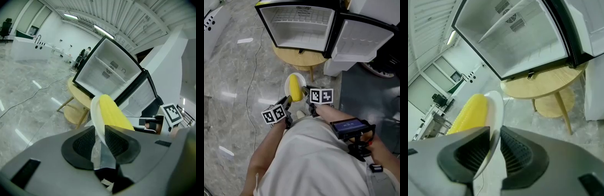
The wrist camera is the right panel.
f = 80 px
estimated depth of pixel (492, 32): 425 millimetres.
pixel (435, 102) z-depth: 3852 millimetres.
sensor-to-pixel (446, 59) distance: 3901 millimetres.
camera range to pixel (524, 58): 485 millimetres.
pixel (512, 50) camera range: 550 millimetres.
pixel (434, 61)/pixel (537, 139) closer to camera: Pixel (537, 139).
pixel (434, 61) / pixel (446, 59) distance: 778 millimetres.
